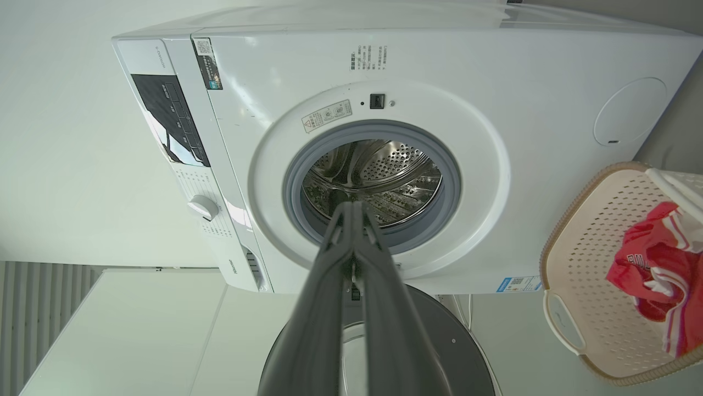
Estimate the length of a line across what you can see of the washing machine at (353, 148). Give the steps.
Physical size: about 80.6 cm
Endpoints: (160, 148), (638, 148)
Size in the image = 638 - 160 = 478 px
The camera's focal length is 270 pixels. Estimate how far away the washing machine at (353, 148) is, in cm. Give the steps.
Distance = focal length * physical size / size in the image = 270 * 80.6 / 478 = 45.5 cm
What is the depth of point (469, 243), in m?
0.596
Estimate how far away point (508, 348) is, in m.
0.923
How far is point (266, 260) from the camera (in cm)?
62.2
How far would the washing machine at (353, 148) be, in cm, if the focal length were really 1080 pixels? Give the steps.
Distance = focal length * physical size / size in the image = 1080 * 80.6 / 478 = 182.1 cm
